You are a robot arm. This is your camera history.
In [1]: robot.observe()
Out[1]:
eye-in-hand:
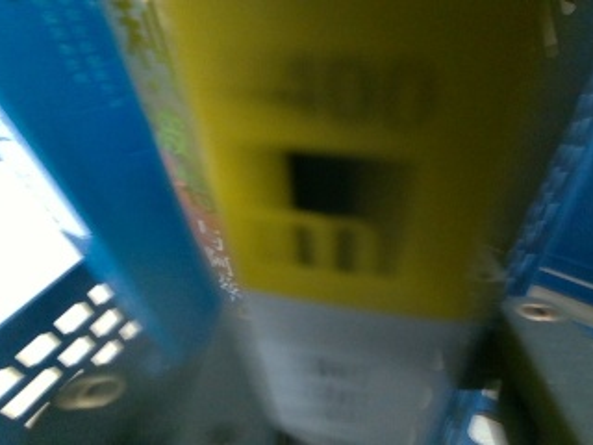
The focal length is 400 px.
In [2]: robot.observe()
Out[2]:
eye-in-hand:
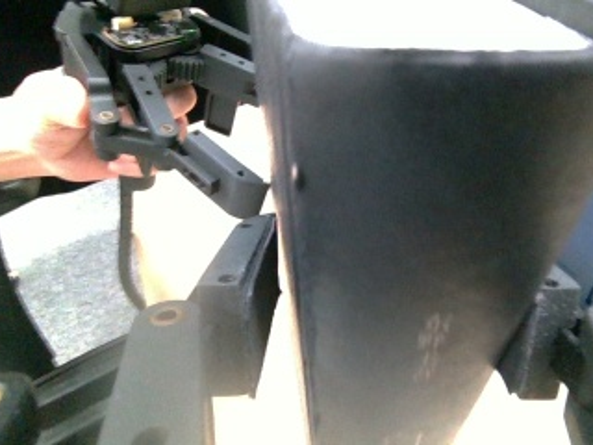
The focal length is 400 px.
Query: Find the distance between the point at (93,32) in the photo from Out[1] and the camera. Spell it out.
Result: eleven centimetres
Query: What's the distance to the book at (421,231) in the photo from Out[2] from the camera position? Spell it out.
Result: five centimetres
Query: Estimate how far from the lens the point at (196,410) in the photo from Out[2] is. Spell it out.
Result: five centimetres
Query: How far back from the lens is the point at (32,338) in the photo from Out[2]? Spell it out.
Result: forty-seven centimetres
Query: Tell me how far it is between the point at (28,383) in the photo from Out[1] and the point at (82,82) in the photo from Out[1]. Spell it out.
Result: fourteen centimetres
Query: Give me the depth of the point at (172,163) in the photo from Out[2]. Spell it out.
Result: eighteen centimetres
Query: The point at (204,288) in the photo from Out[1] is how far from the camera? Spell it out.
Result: nineteen centimetres
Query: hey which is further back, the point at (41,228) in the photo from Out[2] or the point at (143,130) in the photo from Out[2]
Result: the point at (41,228) in the photo from Out[2]
